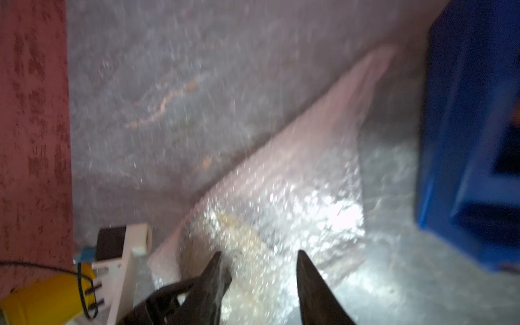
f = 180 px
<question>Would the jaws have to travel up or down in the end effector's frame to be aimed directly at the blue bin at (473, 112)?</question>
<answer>Move the gripper up.</answer>
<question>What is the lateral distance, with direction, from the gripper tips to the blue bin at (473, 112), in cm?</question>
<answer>I'd say 11.1cm right.</answer>
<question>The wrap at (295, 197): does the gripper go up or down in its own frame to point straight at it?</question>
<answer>Go down.</answer>
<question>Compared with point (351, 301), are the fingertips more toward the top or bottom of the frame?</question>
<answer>The fingertips are closer to the top edge than point (351, 301).</answer>
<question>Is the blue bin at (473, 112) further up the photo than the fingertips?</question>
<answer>Yes.</answer>
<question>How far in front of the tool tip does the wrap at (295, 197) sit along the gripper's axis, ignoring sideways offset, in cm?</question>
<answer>Something like 9.7cm.</answer>
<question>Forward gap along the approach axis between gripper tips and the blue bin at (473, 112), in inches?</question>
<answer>About 1.3in along the axis.</answer>
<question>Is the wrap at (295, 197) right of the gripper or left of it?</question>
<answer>I'd say right.</answer>
